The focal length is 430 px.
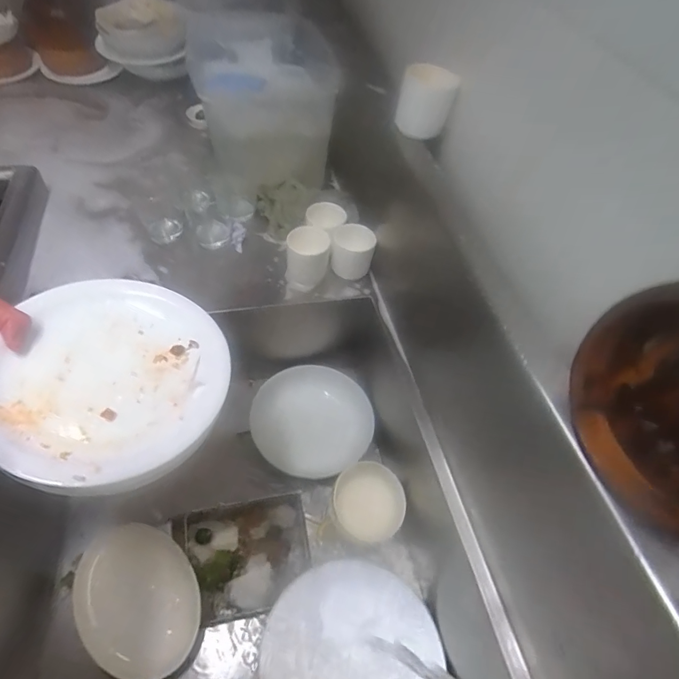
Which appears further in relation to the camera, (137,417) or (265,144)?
(265,144)

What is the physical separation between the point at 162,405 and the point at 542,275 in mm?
492

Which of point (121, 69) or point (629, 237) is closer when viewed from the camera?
point (629, 237)

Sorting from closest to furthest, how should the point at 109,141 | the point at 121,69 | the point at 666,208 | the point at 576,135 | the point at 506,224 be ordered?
the point at 576,135, the point at 666,208, the point at 506,224, the point at 109,141, the point at 121,69

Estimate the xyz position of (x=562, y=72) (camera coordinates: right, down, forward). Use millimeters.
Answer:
(151, -182, 303)

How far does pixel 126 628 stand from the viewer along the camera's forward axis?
1.767 ft

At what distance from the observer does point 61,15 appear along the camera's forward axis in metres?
1.115

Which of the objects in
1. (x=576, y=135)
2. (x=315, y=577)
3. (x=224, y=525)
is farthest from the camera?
(x=224, y=525)

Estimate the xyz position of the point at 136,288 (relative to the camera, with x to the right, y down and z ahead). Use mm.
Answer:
(-232, -58, 479)

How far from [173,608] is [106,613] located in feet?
0.279

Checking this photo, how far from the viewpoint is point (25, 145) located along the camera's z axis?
89.6 cm

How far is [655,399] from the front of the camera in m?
0.287

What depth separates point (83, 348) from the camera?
0.427m

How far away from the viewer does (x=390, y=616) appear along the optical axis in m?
0.580

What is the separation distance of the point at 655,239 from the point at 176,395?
527 mm

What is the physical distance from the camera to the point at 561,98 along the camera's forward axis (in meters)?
0.344

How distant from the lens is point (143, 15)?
1.050 m

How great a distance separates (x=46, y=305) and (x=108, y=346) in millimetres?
77

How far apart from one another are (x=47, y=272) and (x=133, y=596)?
50.0 cm

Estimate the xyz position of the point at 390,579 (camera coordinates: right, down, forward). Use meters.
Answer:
(0.071, 0.343, 0.608)

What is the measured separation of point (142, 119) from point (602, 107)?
98.0 centimetres

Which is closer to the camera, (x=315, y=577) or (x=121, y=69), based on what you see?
(x=315, y=577)

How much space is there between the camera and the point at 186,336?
0.460m
